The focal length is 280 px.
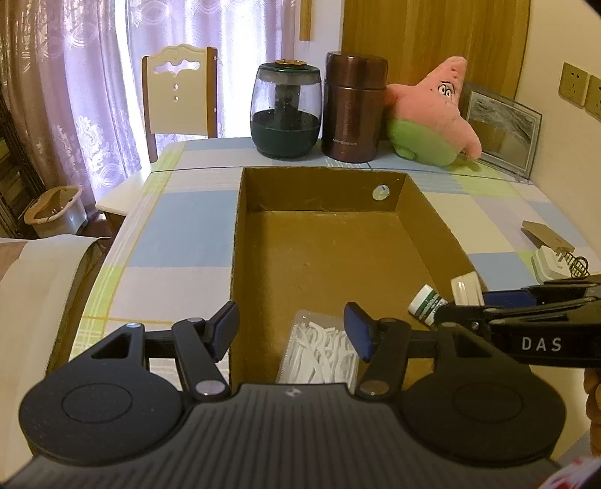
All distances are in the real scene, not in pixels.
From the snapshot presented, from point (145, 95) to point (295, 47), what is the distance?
702 mm

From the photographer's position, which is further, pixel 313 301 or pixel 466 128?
pixel 466 128

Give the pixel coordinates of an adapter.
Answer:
(550,263)

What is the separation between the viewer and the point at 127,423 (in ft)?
0.14

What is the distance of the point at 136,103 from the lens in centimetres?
112.1

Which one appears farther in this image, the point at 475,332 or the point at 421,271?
the point at 421,271

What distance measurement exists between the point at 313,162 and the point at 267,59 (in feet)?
3.18

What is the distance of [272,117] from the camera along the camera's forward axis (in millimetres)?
436

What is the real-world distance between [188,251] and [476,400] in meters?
0.30

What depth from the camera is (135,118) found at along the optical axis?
1.17m

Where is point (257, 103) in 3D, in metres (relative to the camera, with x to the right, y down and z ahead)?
(-0.059, -0.226, 0.432)

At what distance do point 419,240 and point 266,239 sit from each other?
0.595 ft

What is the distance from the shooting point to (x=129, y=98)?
1095mm

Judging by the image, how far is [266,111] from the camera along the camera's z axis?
17.04 inches

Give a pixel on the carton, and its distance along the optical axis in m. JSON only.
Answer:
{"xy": [327, 255], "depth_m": 0.305}

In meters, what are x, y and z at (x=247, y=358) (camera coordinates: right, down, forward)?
(-0.036, 0.096, 0.207)

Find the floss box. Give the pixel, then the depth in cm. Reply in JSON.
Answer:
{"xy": [319, 353], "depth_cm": 19.4}

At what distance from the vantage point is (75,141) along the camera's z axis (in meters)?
1.17

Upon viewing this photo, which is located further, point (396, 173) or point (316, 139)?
point (316, 139)

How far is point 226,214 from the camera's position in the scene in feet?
1.16
